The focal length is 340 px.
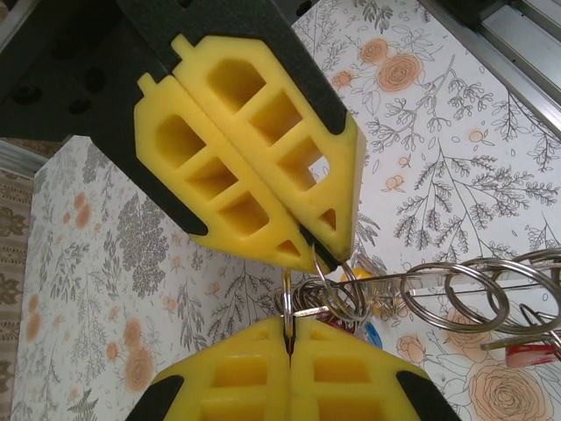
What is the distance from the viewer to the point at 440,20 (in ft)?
0.99

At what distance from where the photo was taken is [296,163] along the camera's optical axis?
8.5cm

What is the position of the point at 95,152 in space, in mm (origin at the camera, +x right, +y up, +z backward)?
(-321, 101, -581)

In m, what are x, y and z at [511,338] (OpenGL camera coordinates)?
(0.137, -0.076, -0.203)

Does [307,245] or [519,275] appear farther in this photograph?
[519,275]

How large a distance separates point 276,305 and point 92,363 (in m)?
0.28

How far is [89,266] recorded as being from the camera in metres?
0.48

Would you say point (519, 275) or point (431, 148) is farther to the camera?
point (431, 148)

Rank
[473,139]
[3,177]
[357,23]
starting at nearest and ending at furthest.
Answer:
1. [473,139]
2. [357,23]
3. [3,177]

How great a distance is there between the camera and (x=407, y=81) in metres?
0.30

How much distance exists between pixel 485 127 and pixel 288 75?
237mm

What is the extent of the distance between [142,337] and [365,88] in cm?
35.3

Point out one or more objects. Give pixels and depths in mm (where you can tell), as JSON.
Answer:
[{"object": "keyring", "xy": [329, 294]}, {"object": "keys", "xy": [529, 355], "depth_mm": 195}]

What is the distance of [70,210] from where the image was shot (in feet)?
1.86

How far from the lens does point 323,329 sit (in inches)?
3.25

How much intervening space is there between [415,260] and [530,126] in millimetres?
123

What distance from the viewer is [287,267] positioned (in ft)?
0.30

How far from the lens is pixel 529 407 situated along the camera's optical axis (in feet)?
0.63
